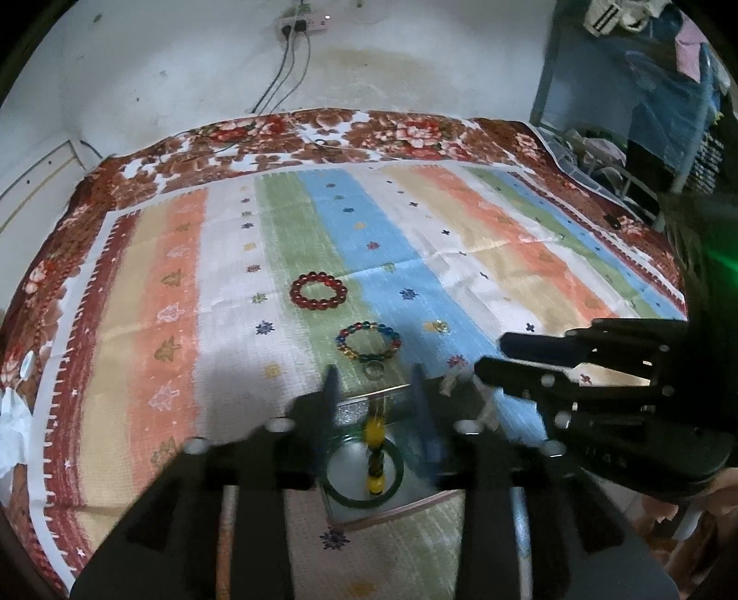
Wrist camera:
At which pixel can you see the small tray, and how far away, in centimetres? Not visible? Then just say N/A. (411, 506), 14.4 centimeters
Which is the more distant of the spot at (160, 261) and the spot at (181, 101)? The spot at (181, 101).
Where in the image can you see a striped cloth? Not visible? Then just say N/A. (508, 259)
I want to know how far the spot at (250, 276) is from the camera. Around 37.3 centimeters.
